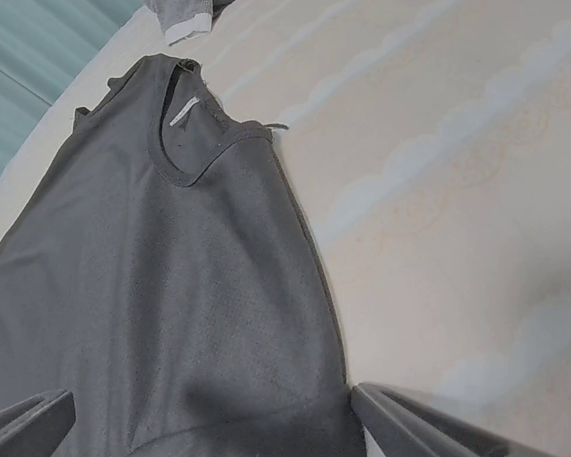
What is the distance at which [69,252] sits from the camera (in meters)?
0.235

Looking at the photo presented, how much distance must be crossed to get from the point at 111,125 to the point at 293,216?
30.5 cm

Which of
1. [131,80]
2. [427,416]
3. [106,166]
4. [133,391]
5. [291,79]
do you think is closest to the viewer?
[427,416]

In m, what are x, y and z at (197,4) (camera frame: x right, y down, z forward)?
(-0.095, -0.285, 0.325)

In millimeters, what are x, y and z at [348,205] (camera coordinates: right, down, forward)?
(26, -9, 131)

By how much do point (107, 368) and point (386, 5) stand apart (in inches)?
11.57

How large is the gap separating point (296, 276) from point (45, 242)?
1.043ft

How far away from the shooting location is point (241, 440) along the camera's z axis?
0.097 metres

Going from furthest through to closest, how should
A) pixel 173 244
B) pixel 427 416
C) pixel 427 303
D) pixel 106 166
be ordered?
pixel 106 166, pixel 173 244, pixel 427 303, pixel 427 416

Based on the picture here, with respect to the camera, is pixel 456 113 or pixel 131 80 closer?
pixel 456 113

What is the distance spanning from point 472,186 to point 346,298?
63mm

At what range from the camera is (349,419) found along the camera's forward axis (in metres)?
0.093

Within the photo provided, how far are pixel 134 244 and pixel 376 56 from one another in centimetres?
19.1

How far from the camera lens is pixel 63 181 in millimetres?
344

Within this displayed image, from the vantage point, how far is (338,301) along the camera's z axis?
0.373 ft

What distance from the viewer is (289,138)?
168mm

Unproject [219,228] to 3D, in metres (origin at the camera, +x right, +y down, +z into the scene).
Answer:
(-0.034, 0.000, 0.157)

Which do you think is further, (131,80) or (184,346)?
(131,80)

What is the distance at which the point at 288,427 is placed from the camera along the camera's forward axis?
0.312 ft

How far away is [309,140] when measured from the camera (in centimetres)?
16.1

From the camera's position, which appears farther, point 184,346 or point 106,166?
point 106,166

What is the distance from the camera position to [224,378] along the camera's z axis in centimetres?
11.2

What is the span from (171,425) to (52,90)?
74.74 inches
